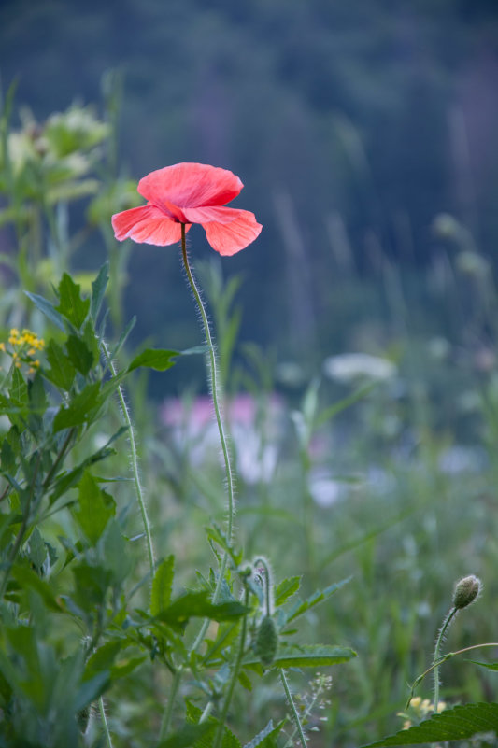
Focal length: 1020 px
Input: What depth does the camera see the green leaf at (306, 656) at? I need it in cm. Just the number.
Output: 37.7
Input: What depth does the camera see pixel (220, 204) at? I need it in cm. Just the number.
Output: 43.7
Input: What depth does the camera see the red poppy flower at (189, 208) at? I need it in cm. Just the number.
Output: 42.5
